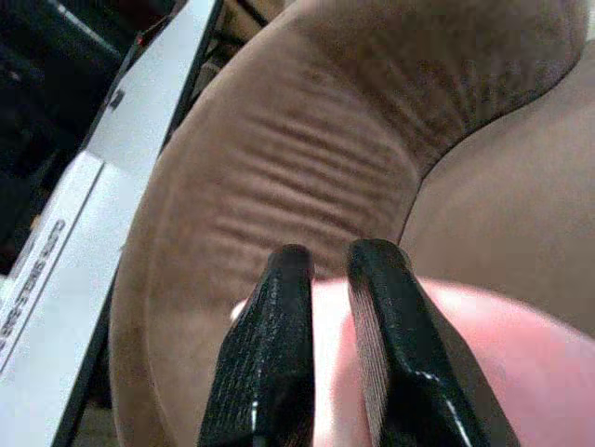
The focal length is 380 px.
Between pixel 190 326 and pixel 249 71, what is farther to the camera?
pixel 249 71

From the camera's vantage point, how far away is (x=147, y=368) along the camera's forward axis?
1.417 feet

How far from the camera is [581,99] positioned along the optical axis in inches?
20.85

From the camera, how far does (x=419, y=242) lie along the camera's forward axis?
0.616 metres

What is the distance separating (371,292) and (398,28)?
1.840 ft

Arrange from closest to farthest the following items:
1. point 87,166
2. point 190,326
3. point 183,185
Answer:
1. point 190,326
2. point 183,185
3. point 87,166

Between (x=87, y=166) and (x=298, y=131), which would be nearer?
(x=298, y=131)

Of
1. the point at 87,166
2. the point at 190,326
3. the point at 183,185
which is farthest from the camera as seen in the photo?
the point at 87,166

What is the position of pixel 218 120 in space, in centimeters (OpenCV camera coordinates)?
(-11.9, -15.2, 56.5)

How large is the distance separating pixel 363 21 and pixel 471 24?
0.479ft

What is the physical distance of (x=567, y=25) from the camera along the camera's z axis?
1.686ft

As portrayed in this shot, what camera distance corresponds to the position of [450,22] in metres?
0.518

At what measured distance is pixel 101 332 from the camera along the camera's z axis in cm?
51.6

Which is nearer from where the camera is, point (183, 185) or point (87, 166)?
point (183, 185)

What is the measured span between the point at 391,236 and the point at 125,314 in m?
0.410

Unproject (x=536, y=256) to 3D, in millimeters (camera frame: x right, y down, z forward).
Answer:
(297, 42, 472)

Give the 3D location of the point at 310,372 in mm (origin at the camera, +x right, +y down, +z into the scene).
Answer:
(2, 24, 61)

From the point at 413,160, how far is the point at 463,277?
213 mm

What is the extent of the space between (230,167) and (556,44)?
19.12 inches

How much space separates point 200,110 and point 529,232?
49.6 centimetres

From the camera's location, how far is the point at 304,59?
57.0 centimetres

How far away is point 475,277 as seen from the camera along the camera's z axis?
52.0 cm

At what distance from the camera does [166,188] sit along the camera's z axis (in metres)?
0.542
